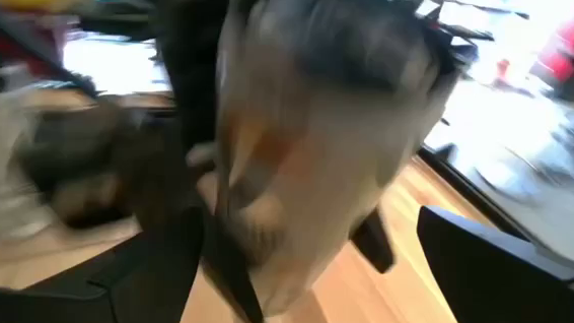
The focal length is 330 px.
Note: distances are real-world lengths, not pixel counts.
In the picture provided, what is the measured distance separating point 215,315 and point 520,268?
0.959ft

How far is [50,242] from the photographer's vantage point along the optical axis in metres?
0.34

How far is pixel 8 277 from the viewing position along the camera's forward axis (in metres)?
0.30

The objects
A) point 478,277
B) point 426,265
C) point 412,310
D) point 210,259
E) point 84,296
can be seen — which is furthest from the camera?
point 426,265

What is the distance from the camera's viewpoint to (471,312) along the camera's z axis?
81 mm

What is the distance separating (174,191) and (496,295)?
0.11 m

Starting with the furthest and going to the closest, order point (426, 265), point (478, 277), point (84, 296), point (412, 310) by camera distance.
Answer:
point (426, 265) > point (412, 310) > point (478, 277) > point (84, 296)

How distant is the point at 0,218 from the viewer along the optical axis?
0.997 ft

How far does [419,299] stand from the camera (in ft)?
1.18

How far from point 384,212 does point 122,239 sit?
344 millimetres

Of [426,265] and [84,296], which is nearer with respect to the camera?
[84,296]

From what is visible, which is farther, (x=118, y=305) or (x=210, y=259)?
(x=210, y=259)

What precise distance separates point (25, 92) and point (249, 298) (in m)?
0.33

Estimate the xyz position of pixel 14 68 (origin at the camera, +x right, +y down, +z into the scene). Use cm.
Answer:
(-26.3, -9.0, 31.0)

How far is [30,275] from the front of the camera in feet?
1.00

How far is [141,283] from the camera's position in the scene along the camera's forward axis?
6.8cm

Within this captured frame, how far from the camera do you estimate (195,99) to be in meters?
0.15

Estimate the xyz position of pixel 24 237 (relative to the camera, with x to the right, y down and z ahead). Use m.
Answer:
(-0.270, 0.078, 0.330)

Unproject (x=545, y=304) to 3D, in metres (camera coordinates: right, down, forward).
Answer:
(0.048, 0.027, 0.061)

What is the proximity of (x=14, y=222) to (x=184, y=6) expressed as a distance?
1.043ft

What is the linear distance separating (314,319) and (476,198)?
360 mm

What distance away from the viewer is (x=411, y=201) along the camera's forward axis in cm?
51.0
